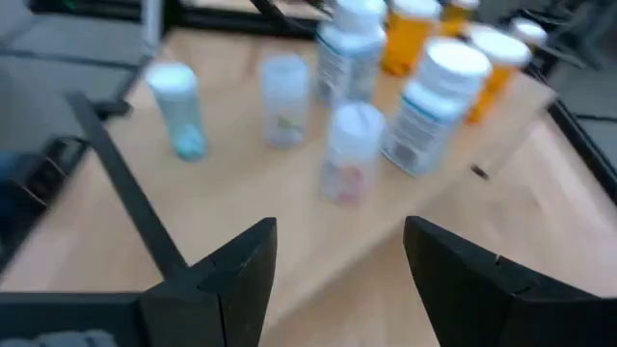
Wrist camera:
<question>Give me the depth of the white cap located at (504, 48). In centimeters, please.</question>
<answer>Approx. 23.4 cm.</answer>
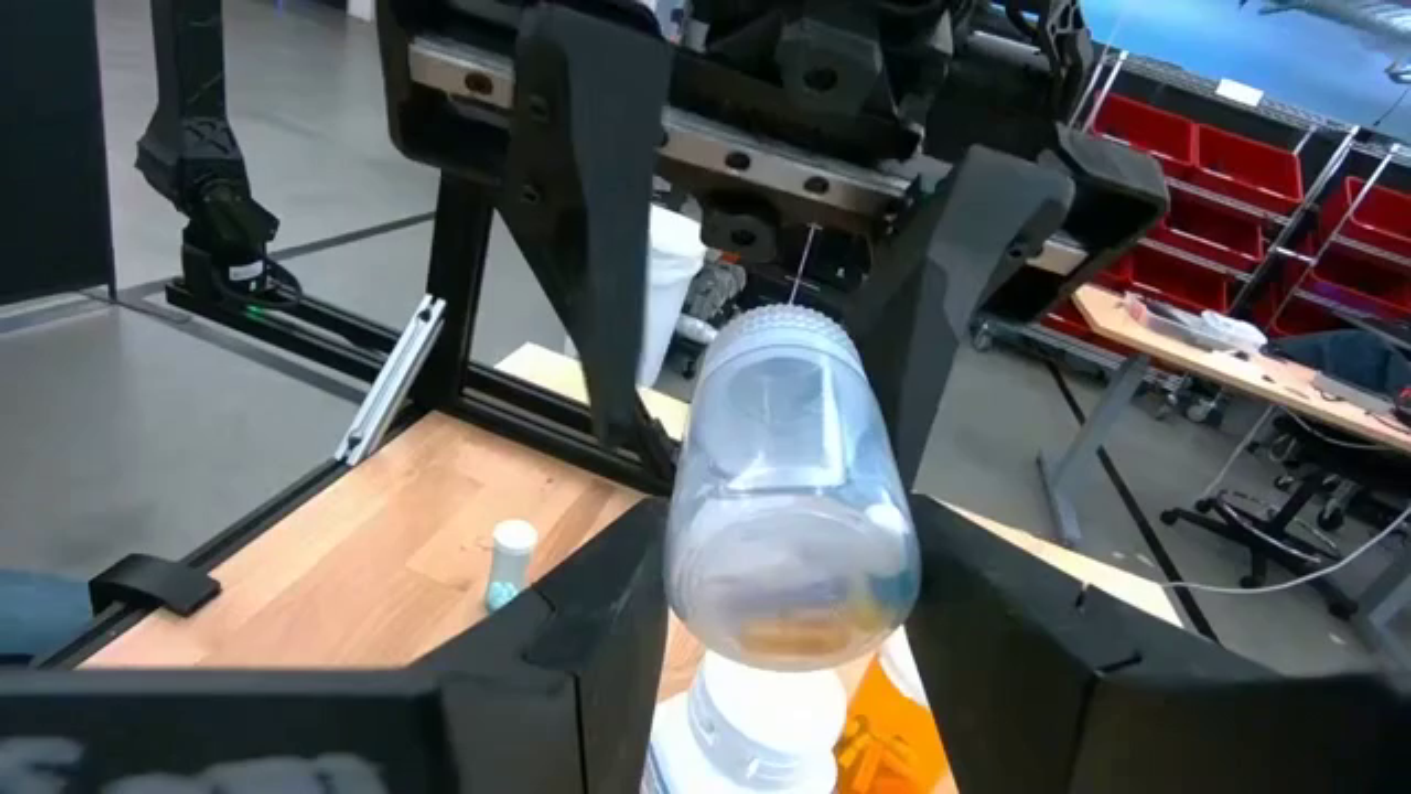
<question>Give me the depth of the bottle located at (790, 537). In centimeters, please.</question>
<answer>Approx. 8.0 cm.</answer>
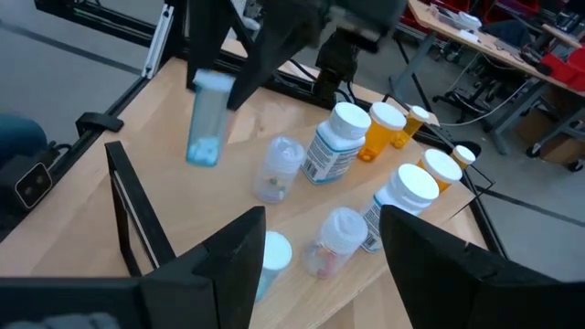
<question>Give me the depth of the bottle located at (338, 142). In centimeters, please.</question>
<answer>Approx. 28.3 cm.</answer>
